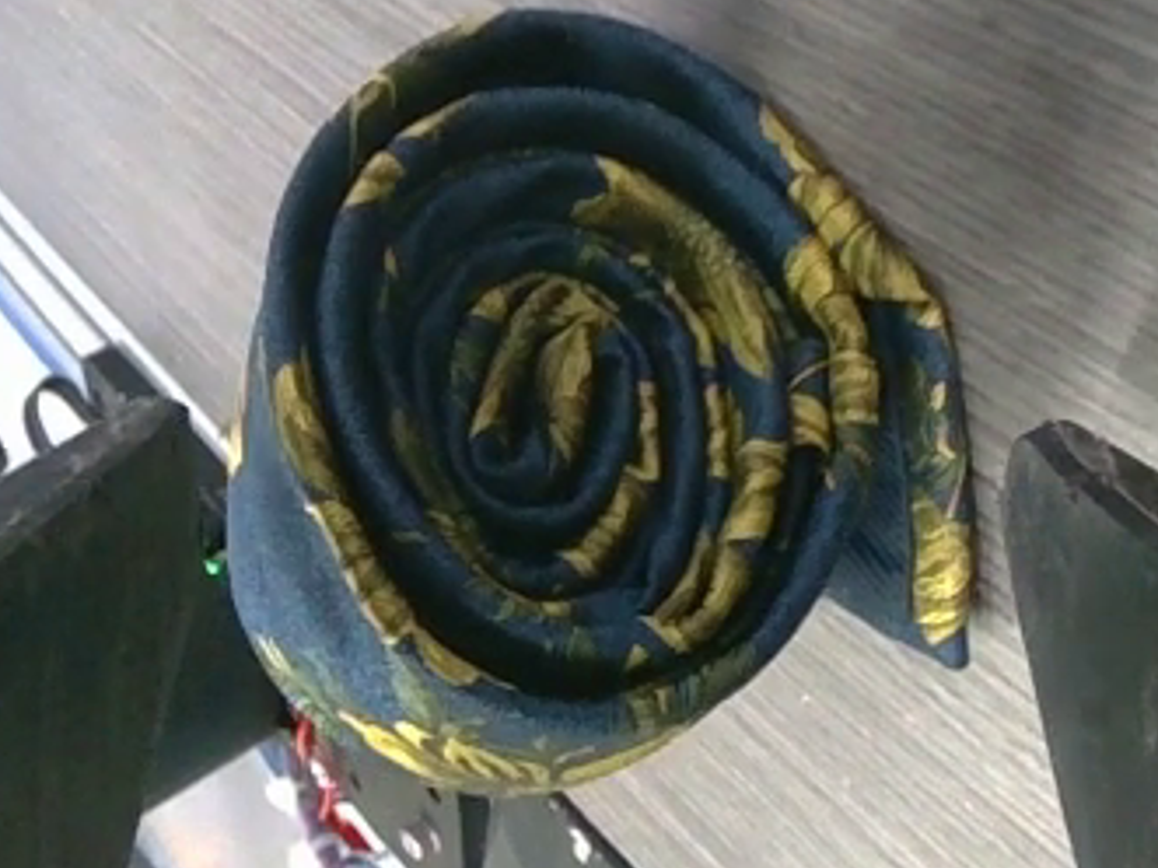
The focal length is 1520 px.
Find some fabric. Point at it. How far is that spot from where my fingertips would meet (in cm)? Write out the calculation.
Where the fingertips would meet: at (598, 455), depth ~ 14.9 cm
Fabric: at (599, 425), depth ~ 17.7 cm
Forward = object depth - fingertip depth = 17.7 - 14.9 = 2.8 cm
Right of the fingertips ~ 0.0 cm
Down from the fingertips ~ 0.0 cm
Total distance = sqrt(forward**2 + right**2 + down**2) = sqrt(2.8**2 + 0.0**2 + 0.0**2) = 2.8 cm
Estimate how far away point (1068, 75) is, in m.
0.15
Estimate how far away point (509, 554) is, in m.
0.17
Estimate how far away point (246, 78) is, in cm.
31.0
